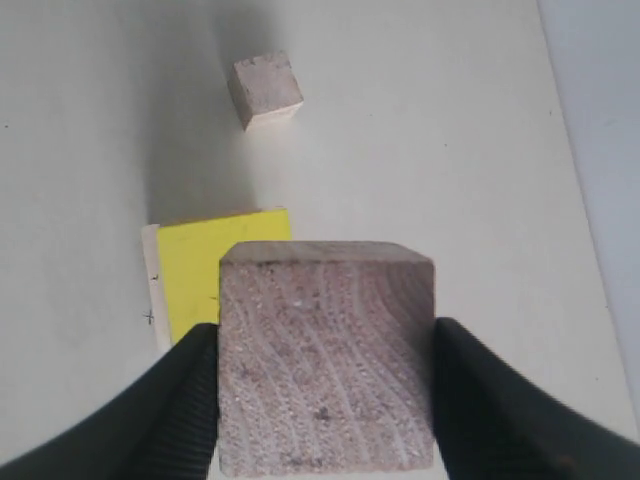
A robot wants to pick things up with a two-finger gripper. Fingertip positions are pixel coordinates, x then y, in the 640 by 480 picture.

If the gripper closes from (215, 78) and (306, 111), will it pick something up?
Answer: Yes

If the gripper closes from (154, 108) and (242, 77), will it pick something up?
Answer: No

